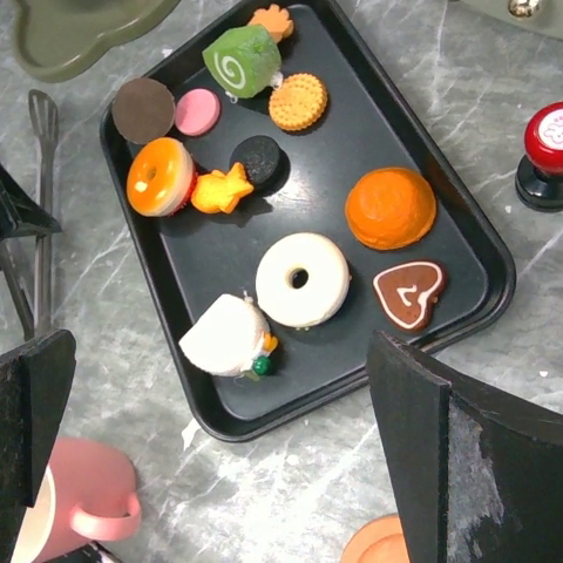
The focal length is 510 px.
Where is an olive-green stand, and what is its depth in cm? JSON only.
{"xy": [66, 29], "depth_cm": 57.2}
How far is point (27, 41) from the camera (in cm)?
59.9
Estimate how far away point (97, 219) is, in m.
0.496
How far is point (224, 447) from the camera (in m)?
0.385
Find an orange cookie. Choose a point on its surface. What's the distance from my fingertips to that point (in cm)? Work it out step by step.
Where the fingertips would meet: pixel (219, 343), depth ≈ 14.9 cm
Orange cookie: pixel (297, 104), depth ≈ 41.1 cm
Forward = object depth − fingertip depth = 41.1 − 14.9 = 26.2 cm
Right of the fingertips ≈ 5.3 cm
Down from the fingertips ≈ -16.0 cm
Straight-line distance = √(forward² + right² + down²) = √(26.2² + 5.3² + (-16.0)²) = 31.2 cm
